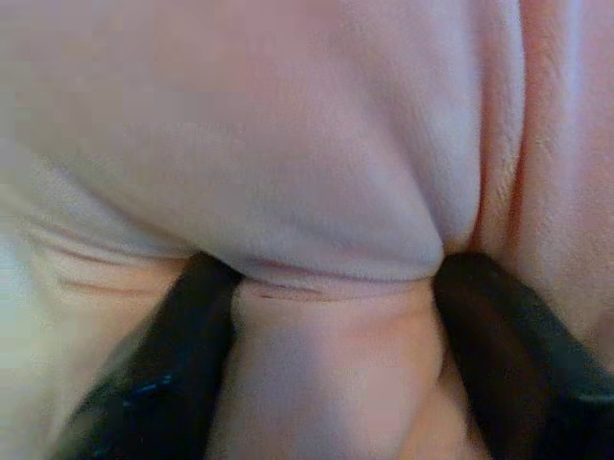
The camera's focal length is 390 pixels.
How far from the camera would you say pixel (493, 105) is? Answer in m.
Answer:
0.07
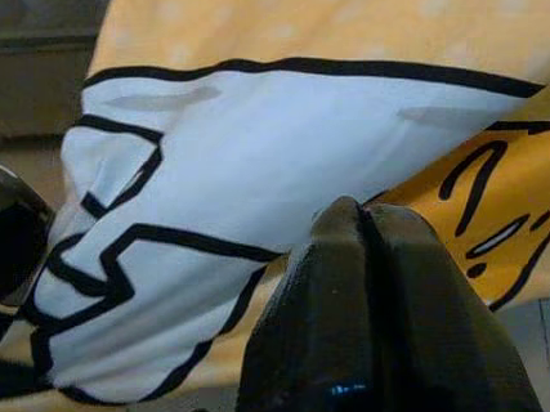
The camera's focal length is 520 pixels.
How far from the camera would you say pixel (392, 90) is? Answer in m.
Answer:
0.15
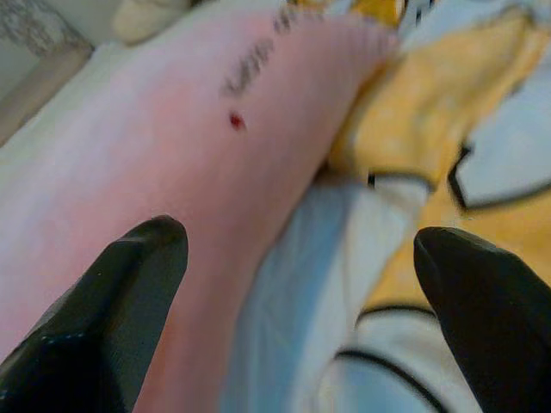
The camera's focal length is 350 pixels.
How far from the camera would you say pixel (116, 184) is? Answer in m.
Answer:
0.16
